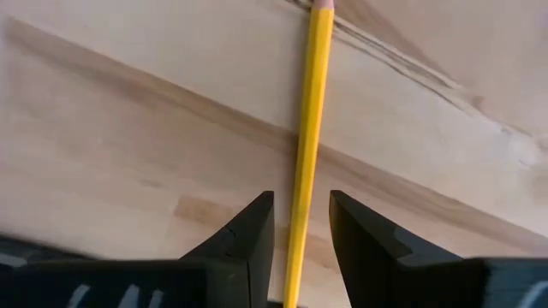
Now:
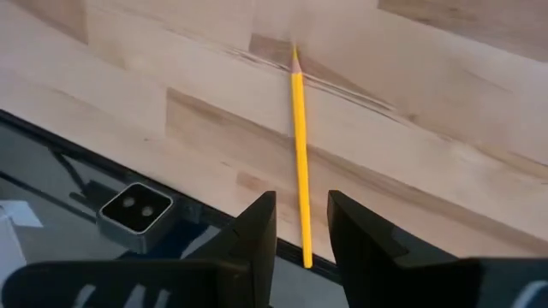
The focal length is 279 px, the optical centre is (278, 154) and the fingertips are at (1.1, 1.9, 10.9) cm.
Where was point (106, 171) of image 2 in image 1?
out of view
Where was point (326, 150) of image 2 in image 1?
[341, 151]
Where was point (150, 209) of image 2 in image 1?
out of view
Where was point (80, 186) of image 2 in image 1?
out of view
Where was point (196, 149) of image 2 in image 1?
[85, 154]
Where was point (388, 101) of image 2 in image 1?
[451, 75]
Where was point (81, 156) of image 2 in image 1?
out of view
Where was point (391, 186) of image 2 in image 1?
[431, 203]
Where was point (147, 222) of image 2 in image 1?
out of view
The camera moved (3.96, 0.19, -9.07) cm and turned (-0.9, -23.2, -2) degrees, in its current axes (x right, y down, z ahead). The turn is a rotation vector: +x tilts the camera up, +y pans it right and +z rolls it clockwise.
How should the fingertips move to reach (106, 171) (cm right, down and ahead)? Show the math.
Same point in image 1: out of view, so can't triangulate
Estimated depth ≈ 27.3 cm
Right of the camera ≈ -17.0 cm
Down from the camera ≈ 1.7 cm
Offset = (right, down, depth) − fingertips = (-17.0, 1.7, 27.3) − (1.1, 1.9, 10.9) = (-18.1, -0.2, 16.4) cm
Would closing now pinch that exact spot? no
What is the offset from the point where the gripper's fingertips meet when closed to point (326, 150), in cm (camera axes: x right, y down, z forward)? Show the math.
Same point in image 1: (341, 151)
Lens distortion: small
Corrected for the turn = (341, 151) rotated by (0.9, 23.2, 2) degrees = (480, 150)
Disparity in x = 480 − 326 = 154 px
Pixels from centre = 480 − 278 = 202 px
Depth = (focal length × move right − pixels from centre × move ahead) ÷ disparity = (279 × 3.96 − 202 × (-9.07)) ÷ 154 = (1104.84 − (-1832.14)) ÷ 154 = 2936.98 ÷ 154 = 19.1 cm
Right of the camera = (x − centre x) × depth ÷ focal length = (326 − 278) × 19.1 ÷ 279 = 3.3 cm
Down from the camera = (y − centre y) × depth ÷ focal length = (150 − 154) × 19.1 ÷ 279 = -0.3 cm
Offset = (right, down, depth) − fingertips = (3.3, -0.3, 19.1) − (1.1, 1.9, 10.9) = (2.2, -2.2, 8.2) cm
Would closing now pinch that exact spot? no
